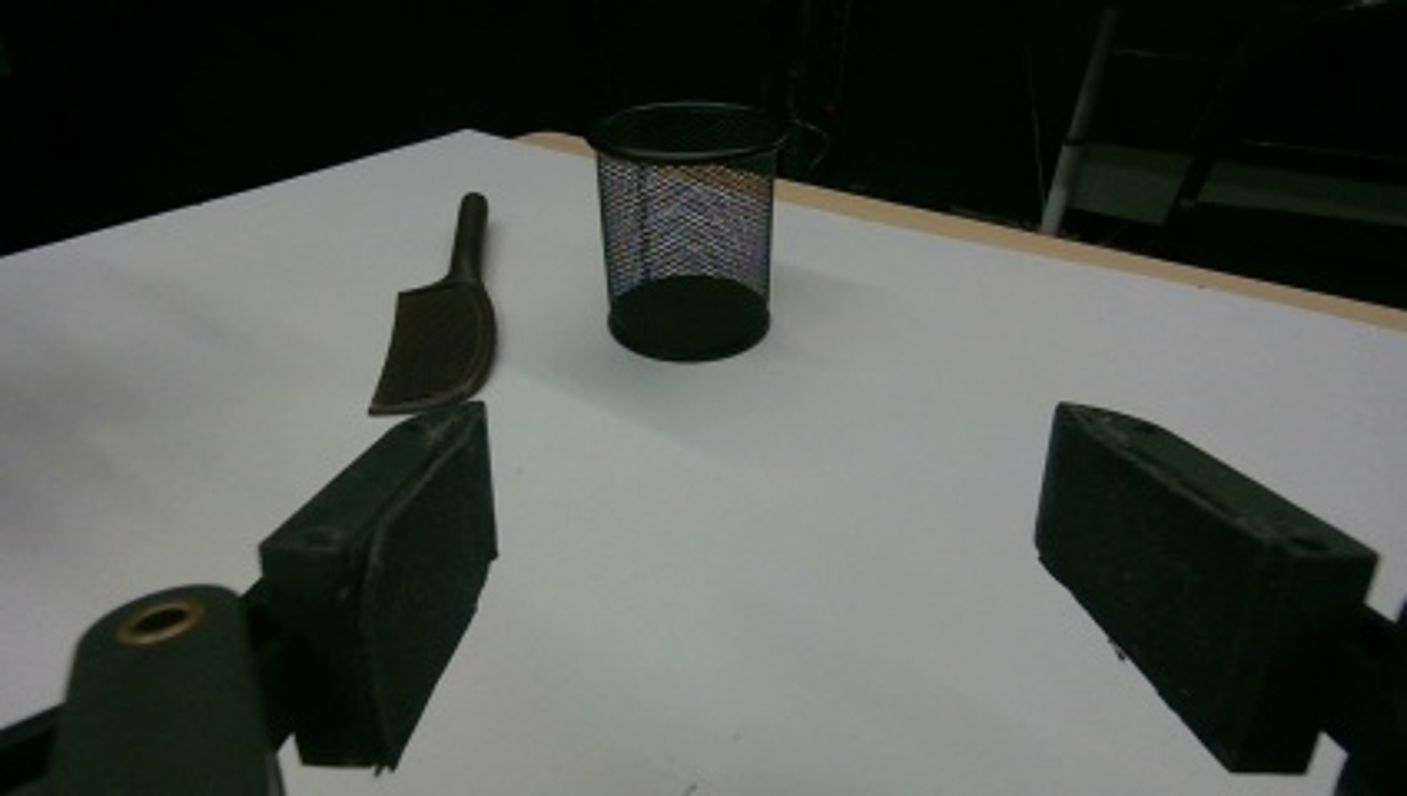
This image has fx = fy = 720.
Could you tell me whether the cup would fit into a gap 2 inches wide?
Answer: No.
